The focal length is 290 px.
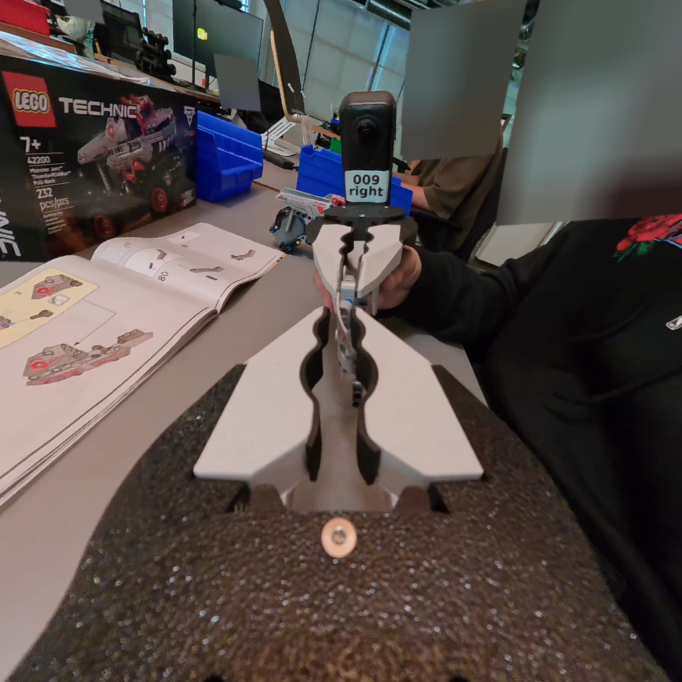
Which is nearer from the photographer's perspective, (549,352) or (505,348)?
(549,352)

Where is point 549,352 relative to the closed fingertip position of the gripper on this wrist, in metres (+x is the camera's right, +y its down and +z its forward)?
(0.208, 0.026, 0.133)

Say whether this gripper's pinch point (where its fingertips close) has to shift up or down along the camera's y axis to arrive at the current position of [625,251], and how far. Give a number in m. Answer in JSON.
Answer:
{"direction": "up", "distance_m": 0.066}

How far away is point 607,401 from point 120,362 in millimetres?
367

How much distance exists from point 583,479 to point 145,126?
1.754 ft

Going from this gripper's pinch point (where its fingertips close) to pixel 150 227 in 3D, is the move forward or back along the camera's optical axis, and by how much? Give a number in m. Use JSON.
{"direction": "forward", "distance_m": 0.209}

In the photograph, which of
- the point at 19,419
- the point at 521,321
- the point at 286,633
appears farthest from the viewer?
the point at 521,321

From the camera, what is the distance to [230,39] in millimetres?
3961

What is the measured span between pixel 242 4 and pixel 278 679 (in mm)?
6556

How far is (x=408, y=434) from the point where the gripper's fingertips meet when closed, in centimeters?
9.0

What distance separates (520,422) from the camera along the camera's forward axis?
0.272 metres

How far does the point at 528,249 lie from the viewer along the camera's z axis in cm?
348.0

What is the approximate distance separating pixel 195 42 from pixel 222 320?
18.334ft

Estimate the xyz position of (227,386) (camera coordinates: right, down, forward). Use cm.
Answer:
(-3.5, 1.4, 8.7)

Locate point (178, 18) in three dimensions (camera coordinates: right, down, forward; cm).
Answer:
(-210.5, -419.0, 371.5)

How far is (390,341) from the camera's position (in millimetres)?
108

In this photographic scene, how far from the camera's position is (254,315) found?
0.289 metres

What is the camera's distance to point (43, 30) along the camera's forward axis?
139.5 centimetres

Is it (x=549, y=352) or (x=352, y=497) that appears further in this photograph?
(x=549, y=352)

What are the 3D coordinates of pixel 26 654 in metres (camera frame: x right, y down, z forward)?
(-0.105, 0.105, 0.096)

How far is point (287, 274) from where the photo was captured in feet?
1.240

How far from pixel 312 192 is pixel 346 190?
1.580 ft

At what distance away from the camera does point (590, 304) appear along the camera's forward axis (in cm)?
26.6

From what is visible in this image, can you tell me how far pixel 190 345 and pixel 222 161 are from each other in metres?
0.561

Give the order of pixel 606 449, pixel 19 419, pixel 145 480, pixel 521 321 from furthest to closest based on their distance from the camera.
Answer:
pixel 521 321 → pixel 606 449 → pixel 19 419 → pixel 145 480

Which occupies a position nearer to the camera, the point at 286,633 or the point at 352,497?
the point at 286,633

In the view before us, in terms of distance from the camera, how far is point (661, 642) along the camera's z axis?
0.556ft
